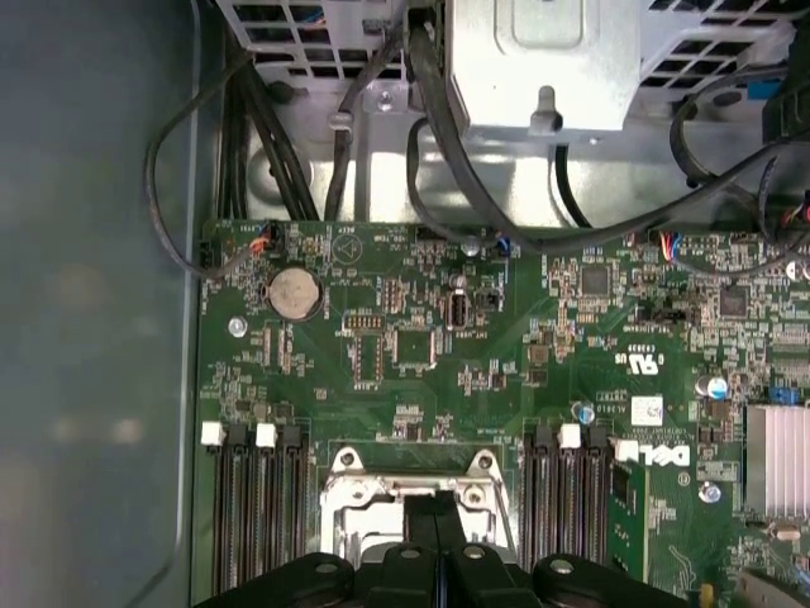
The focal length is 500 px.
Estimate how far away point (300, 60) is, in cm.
19.9
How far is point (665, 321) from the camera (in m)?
0.20
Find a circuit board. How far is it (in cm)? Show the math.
Position in the image: (395, 342)
Opposite edges: (197, 410), (744, 414)
Span in the image = √((744 − 197)² + (414 − 410)²) = 547 px
Physical span ≈ 22.5 cm
Distance from the camera = focal length × physical span ÷ span in the image = 500 × 22.5 ÷ 547 = 20.6 cm
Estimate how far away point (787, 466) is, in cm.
19.5
